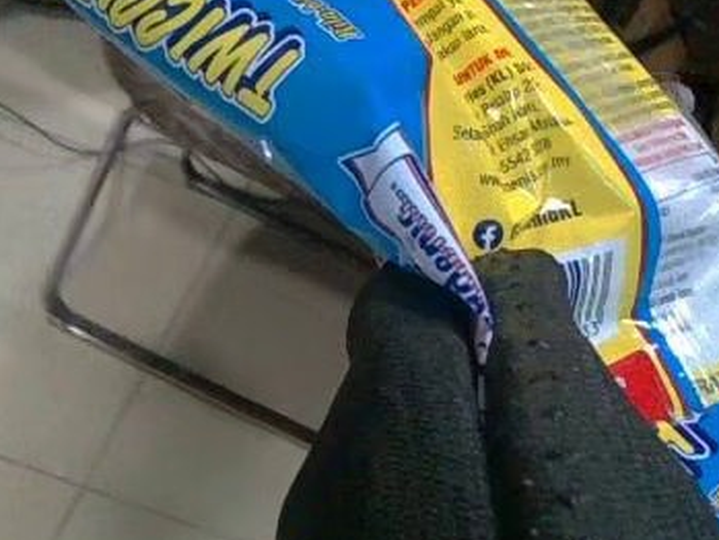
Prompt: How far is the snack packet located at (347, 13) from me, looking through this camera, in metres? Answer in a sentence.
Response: Seen from the camera, the snack packet located at (347, 13) lies at a depth of 0.103 metres.

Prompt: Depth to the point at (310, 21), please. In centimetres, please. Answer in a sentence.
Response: In this image, the depth of the point at (310, 21) is roughly 10.0 centimetres.

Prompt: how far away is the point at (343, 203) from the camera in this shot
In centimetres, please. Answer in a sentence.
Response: In this image, the depth of the point at (343, 203) is roughly 9.3 centimetres.

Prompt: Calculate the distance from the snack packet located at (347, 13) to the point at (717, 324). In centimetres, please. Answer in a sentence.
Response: From the snack packet located at (347, 13) to the point at (717, 324) it is 7.2 centimetres.

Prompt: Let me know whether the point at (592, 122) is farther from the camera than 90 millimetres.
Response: Yes

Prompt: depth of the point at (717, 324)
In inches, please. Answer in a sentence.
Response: The point at (717, 324) appears at a camera distance of 4.9 inches.

